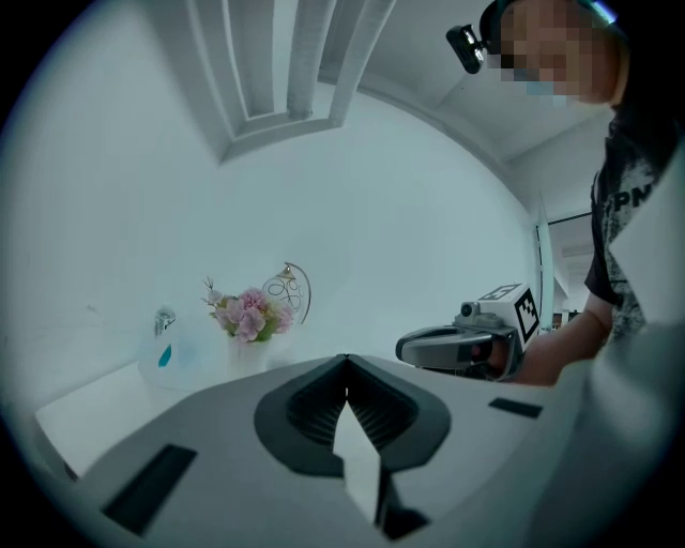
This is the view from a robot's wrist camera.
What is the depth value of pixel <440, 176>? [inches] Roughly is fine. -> 34 inches
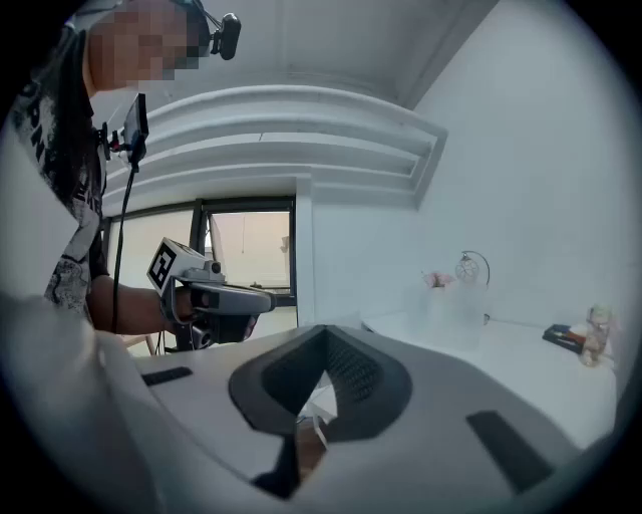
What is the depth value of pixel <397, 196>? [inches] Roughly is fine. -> 45 inches
